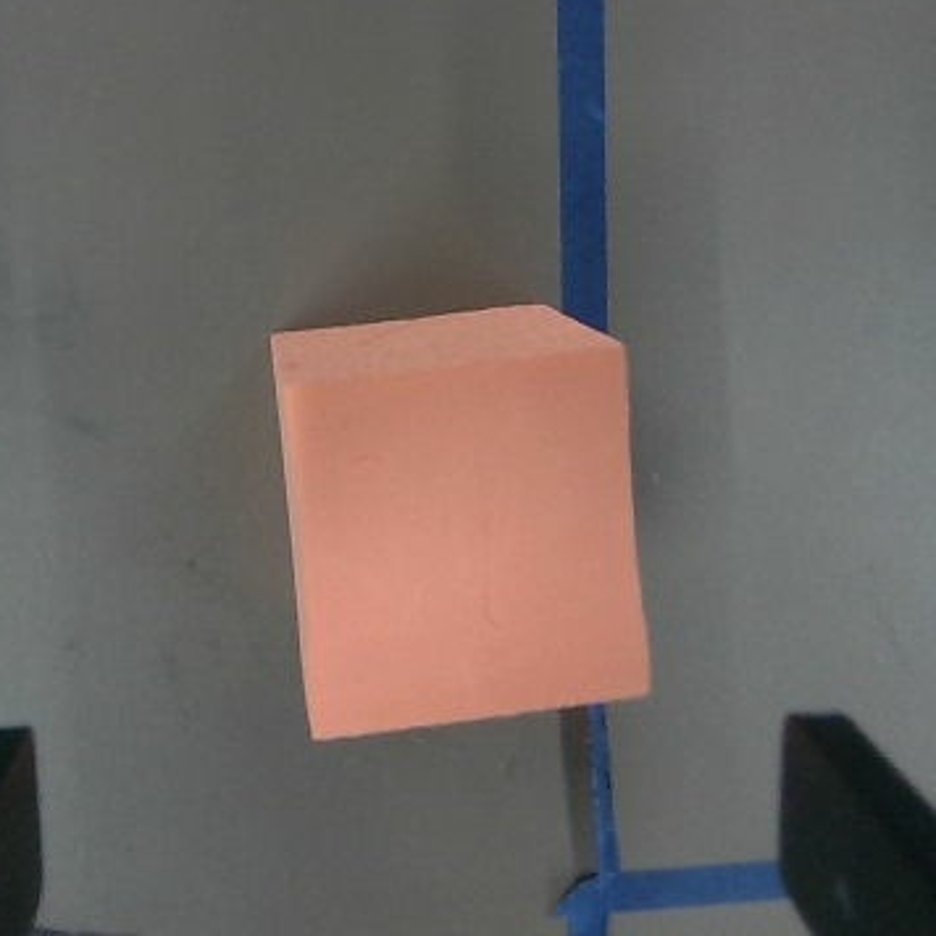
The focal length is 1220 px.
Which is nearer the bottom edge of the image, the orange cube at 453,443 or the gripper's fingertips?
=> the gripper's fingertips
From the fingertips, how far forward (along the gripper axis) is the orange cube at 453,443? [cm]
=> 4.4
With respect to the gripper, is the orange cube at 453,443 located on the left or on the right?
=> right
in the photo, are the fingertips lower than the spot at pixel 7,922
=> no
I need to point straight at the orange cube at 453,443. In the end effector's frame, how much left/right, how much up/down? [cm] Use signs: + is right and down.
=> (1.1, -3.1)
